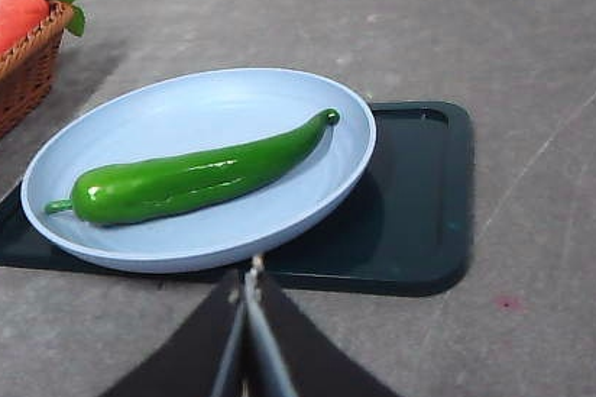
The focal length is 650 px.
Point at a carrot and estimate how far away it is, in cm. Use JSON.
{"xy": [20, 7], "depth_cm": 50.5}
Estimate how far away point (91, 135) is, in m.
0.419
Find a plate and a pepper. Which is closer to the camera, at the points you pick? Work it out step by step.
Plate: at (197, 112), depth ~ 44.0 cm
Pepper: at (116, 193), depth ~ 33.9 cm
Depths: 33.9 < 44.0
Answer: pepper
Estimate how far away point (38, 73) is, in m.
0.510
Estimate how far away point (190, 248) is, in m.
0.331
